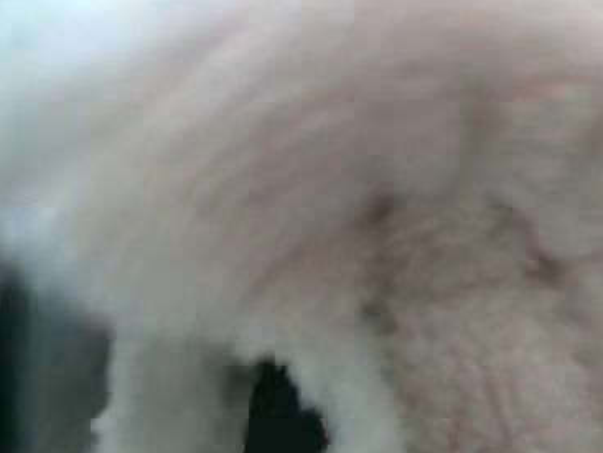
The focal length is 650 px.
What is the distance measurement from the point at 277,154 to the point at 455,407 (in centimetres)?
2.4

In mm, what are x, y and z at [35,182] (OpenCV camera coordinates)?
(-26, -4, 66)

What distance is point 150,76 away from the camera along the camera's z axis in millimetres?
52

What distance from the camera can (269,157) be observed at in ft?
0.145

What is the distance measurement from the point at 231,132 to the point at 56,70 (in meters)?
0.029

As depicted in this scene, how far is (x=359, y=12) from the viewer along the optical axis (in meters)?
0.043

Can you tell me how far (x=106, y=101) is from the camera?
55 millimetres

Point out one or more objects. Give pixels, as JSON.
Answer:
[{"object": "towel", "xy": [486, 200]}]

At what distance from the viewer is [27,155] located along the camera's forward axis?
68 mm

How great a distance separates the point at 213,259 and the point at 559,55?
2.8 centimetres

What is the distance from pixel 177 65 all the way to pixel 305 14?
0.012 meters

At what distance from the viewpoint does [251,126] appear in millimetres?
44

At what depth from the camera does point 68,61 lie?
0.062 metres

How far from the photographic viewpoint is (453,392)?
50 millimetres

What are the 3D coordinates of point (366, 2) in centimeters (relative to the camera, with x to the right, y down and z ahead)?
(0.4, -1.5, 4.3)
